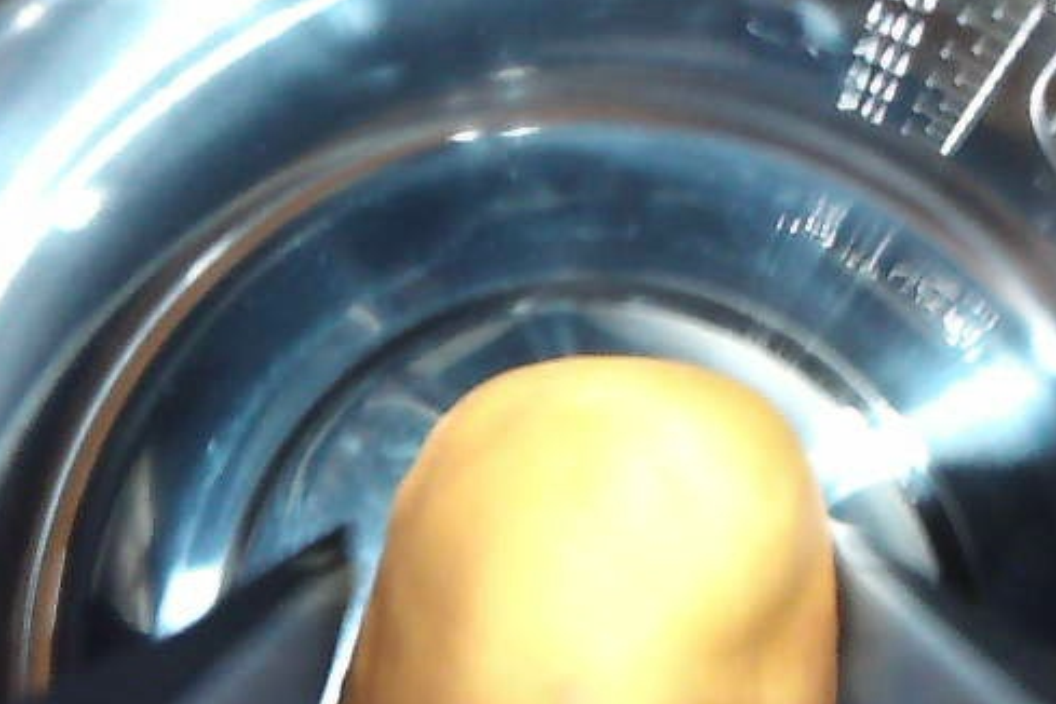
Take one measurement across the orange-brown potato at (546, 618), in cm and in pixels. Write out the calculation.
True size: about 5.4 cm
Edge pixels: (363, 618), (838, 618)
Apparent size = 838 - 363 = 475 px
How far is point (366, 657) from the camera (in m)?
0.10
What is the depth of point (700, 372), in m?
0.11
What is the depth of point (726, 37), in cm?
12.9
